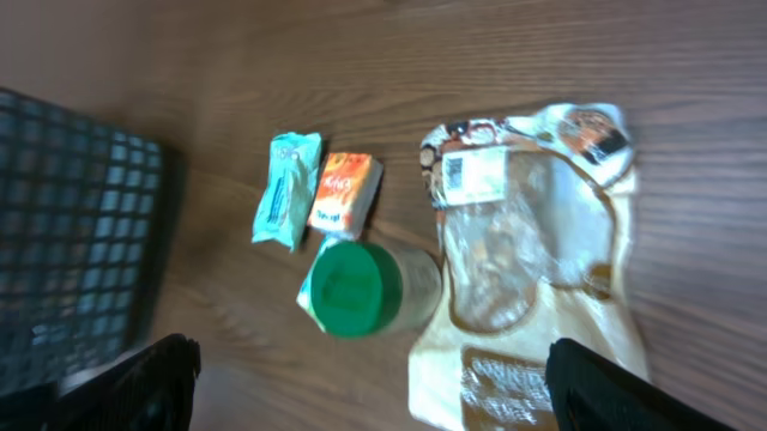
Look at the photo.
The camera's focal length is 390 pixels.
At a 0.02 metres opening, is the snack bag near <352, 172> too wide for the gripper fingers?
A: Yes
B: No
A
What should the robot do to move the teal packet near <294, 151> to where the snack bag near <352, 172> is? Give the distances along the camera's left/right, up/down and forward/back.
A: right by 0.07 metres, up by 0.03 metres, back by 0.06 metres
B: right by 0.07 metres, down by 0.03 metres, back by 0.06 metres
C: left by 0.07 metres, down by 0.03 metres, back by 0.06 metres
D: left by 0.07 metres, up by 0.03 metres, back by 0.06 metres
B
